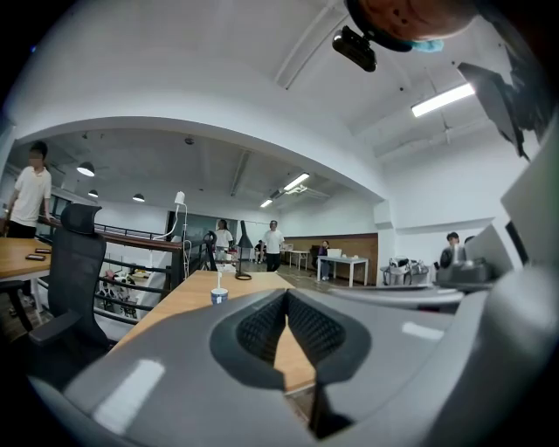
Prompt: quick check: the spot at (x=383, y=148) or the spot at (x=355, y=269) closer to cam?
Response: The spot at (x=383, y=148).

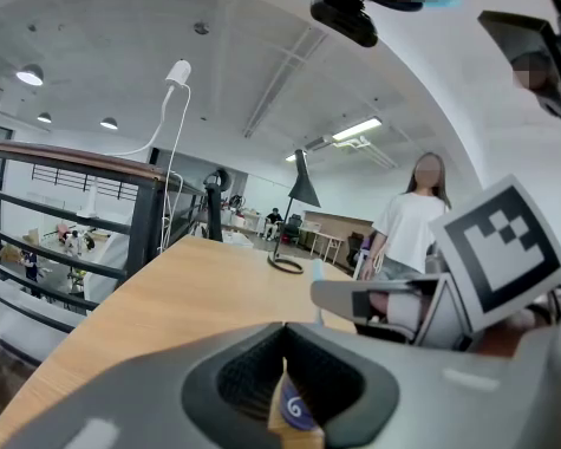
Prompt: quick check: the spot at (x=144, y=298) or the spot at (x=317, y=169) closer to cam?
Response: The spot at (x=144, y=298).

